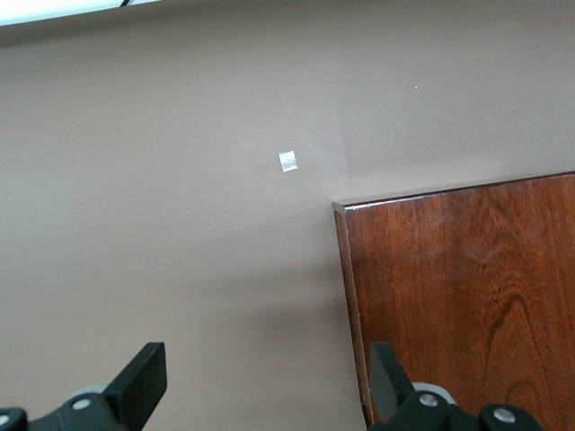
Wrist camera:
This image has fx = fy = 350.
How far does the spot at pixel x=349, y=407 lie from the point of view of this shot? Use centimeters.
The camera is 57.5 cm from the spot at pixel x=349, y=407.
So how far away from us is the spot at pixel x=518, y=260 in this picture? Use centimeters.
Estimated at 34.1 cm.
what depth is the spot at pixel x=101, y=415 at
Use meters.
Somewhere near 0.099 m.
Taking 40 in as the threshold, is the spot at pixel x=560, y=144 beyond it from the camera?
No.
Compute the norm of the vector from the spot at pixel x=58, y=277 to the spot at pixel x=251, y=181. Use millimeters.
It comes to 372 mm.
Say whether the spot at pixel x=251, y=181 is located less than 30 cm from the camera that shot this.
No.
